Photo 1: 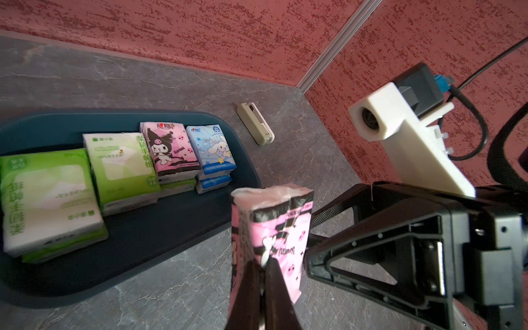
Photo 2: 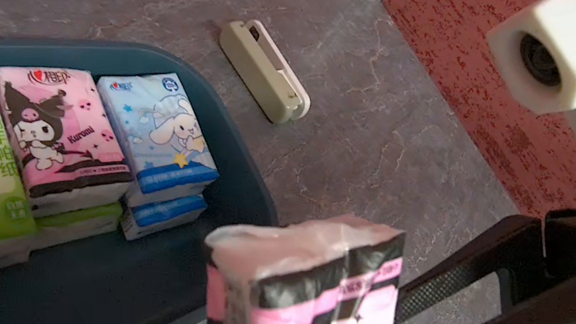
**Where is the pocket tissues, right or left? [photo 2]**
left

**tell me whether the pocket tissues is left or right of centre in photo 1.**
left

